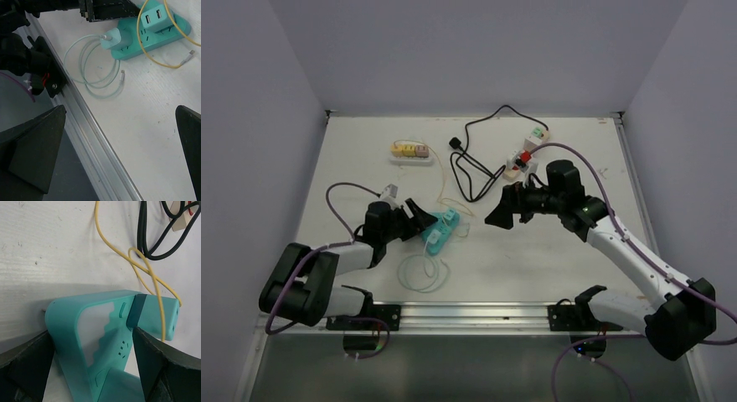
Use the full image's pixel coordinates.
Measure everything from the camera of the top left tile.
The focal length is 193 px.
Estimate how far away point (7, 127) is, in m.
0.640
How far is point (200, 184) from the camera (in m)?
0.105
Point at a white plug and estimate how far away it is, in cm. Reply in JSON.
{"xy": [110, 38], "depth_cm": 35.0}
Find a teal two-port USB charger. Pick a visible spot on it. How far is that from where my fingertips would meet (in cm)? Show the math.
Where the fingertips would meet: pixel (120, 109), depth ≈ 14.9 cm
Teal two-port USB charger: pixel (153, 17), depth ≈ 30.1 cm
Forward = object depth - fingertip depth = 30.1 - 14.9 = 15.2 cm
Right of the fingertips ≈ 5.1 cm
Down from the fingertips ≈ -12.6 cm
Total distance = √(forward² + right² + down²) = √(15.2² + 5.1² + (-12.6)²) = 20.4 cm
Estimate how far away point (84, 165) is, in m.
0.428
